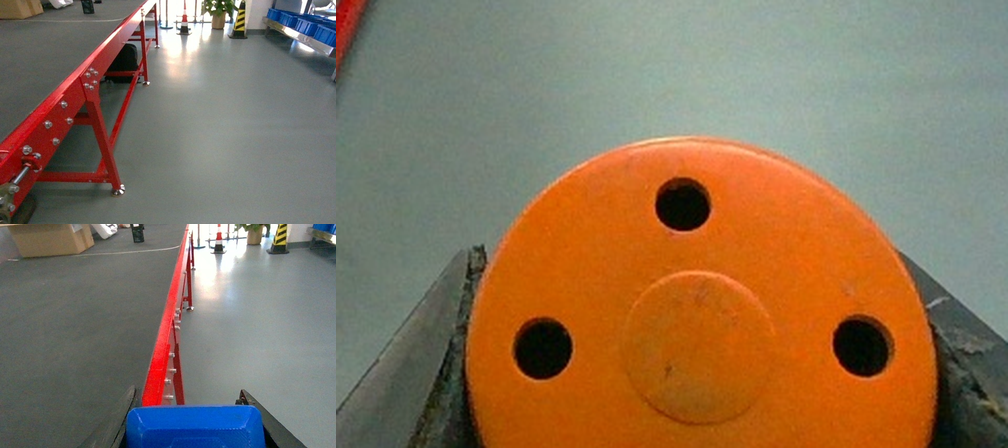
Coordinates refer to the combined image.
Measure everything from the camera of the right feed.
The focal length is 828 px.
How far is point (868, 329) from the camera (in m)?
0.08
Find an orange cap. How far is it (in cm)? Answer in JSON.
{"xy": [700, 362], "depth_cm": 7.3}
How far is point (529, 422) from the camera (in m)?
0.07
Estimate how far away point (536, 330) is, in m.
0.08
